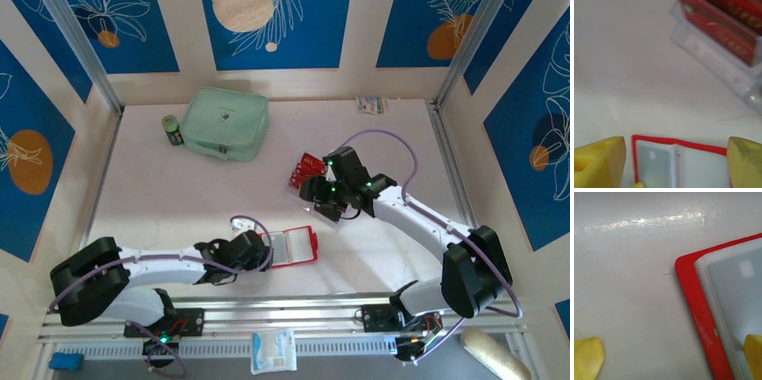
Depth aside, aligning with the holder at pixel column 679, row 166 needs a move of 0.5 cm right and 13.5 cm down.
